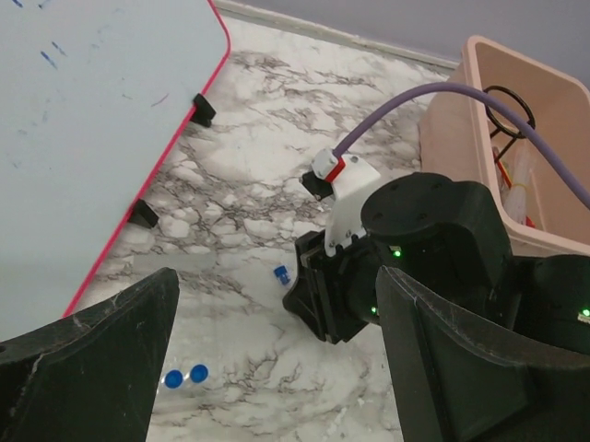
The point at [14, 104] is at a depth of 295 mm.
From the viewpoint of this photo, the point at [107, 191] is 365 mm away.
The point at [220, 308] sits 401 mm from the camera.
